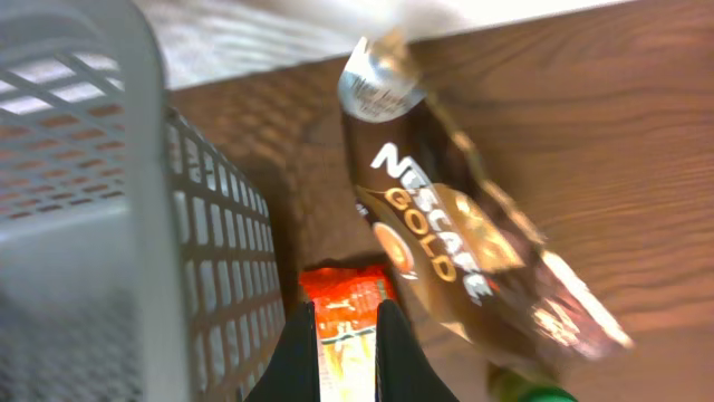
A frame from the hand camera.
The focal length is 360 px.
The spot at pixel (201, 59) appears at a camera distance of 40 cm.
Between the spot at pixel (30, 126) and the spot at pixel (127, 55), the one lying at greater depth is the spot at pixel (30, 126).
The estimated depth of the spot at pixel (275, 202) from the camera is 41 cm.
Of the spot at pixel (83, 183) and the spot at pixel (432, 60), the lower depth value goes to the spot at pixel (83, 183).
